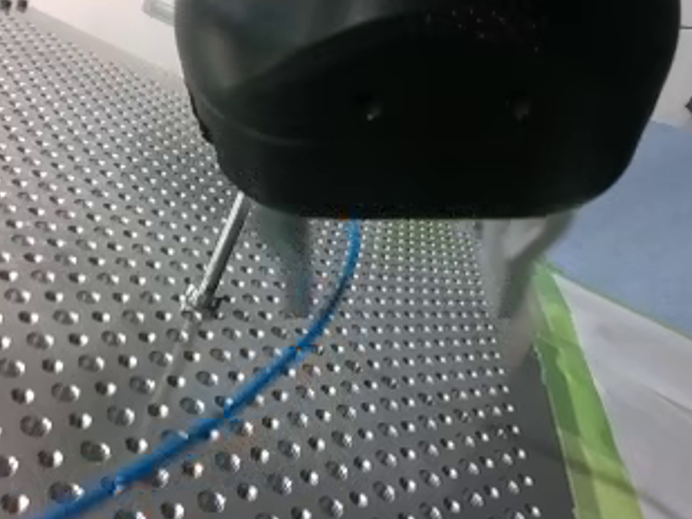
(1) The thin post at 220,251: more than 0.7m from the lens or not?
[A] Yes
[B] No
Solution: B
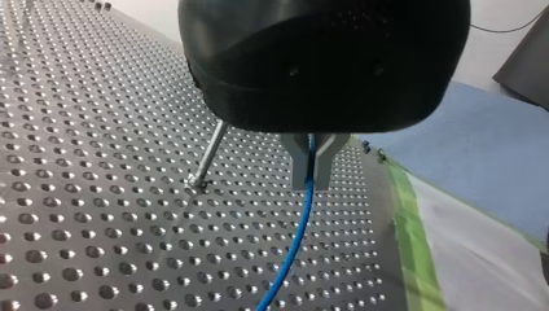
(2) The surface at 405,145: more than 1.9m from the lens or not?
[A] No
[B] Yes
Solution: A
